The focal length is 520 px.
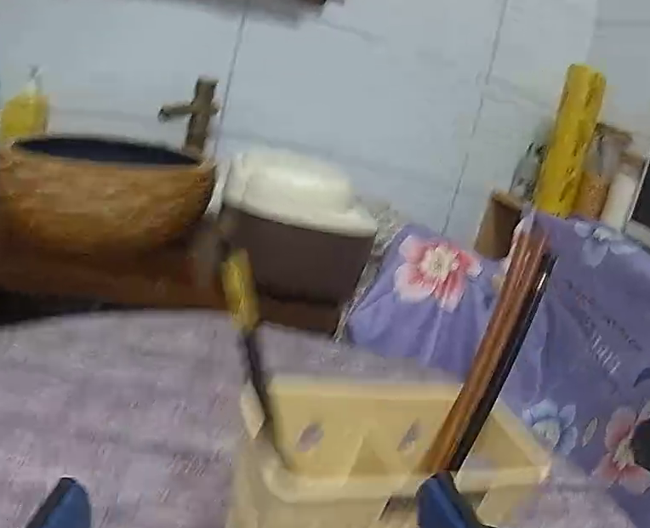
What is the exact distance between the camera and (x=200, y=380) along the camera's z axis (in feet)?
1.632

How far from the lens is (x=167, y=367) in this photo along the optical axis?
50.0 centimetres

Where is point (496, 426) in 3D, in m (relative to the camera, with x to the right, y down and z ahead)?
(0.096, 0.085, 0.265)

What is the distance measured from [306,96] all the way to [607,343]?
2.625 ft

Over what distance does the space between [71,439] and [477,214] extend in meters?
1.175

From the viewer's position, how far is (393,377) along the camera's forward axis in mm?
608

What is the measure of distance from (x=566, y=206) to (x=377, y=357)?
72.6 cm

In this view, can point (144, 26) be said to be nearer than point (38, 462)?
No

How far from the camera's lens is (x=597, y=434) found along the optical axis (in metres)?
0.773

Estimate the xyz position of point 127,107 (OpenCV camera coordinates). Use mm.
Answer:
(-414, -352, 1043)

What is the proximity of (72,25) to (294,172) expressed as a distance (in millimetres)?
674

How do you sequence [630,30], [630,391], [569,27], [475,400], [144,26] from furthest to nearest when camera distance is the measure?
[569,27]
[630,30]
[144,26]
[630,391]
[475,400]

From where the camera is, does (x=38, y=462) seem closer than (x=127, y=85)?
Yes

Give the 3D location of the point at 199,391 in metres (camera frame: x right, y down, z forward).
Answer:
(-0.120, 0.122, 0.479)

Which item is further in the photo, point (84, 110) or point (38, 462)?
point (84, 110)

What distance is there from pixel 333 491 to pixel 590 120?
115.2 centimetres

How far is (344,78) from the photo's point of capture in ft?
3.738

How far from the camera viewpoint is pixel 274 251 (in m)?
0.716

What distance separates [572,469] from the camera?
1.648 feet

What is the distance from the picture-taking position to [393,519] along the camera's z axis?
0.199 meters

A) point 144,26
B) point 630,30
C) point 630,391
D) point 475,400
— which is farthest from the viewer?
point 630,30

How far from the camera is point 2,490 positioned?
0.286 m

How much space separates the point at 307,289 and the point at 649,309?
595 mm
